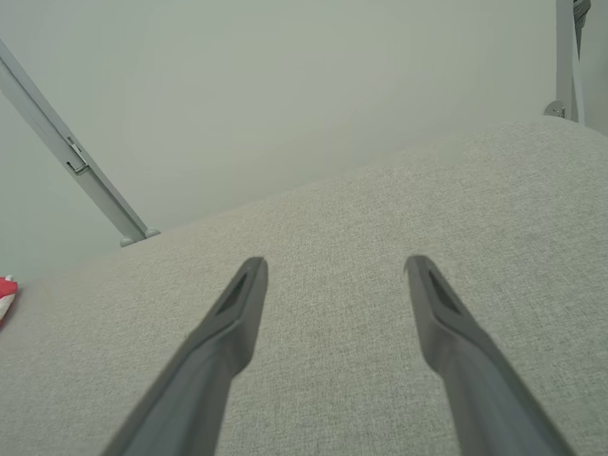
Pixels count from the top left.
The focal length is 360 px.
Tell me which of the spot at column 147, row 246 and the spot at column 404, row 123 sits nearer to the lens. the spot at column 147, row 246
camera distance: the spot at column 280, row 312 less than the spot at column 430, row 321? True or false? false
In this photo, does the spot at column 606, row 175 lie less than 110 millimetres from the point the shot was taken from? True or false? false
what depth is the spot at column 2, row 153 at 761 millimetres
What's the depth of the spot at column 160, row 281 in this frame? 376 millimetres
